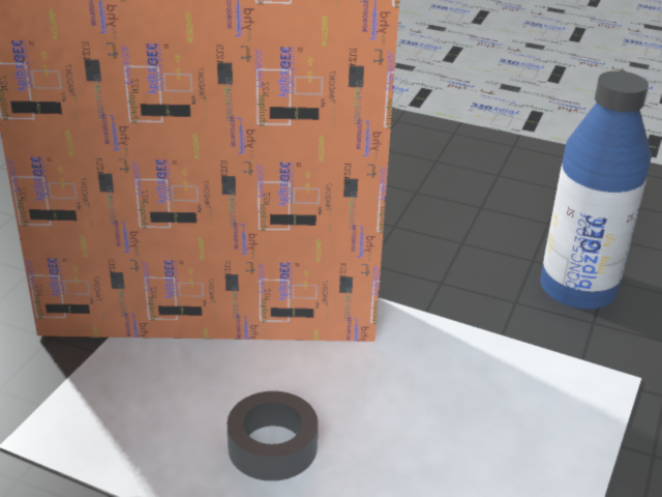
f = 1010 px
1. In this image, which is closer: the spot at pixel [649, 285] or the spot at pixel [151, 446]?
The spot at pixel [151, 446]
2. In this image, which is closer: the spot at pixel [0, 167] or the bottle near [599, 196]?
The bottle near [599, 196]
3. In this image, which is closer: the spot at pixel [326, 79] or the spot at pixel [264, 311]?
The spot at pixel [326, 79]
4. In this image, which is closer: the spot at pixel [349, 267] or the spot at pixel [410, 52]?
The spot at pixel [349, 267]
5. what is distance between the bottle near [599, 196] and the spot at pixel [151, 446]
12.2 inches
6. Could you work out the distance between the spot at pixel [649, 285] and the spot at pixel [264, 311]?
10.8 inches
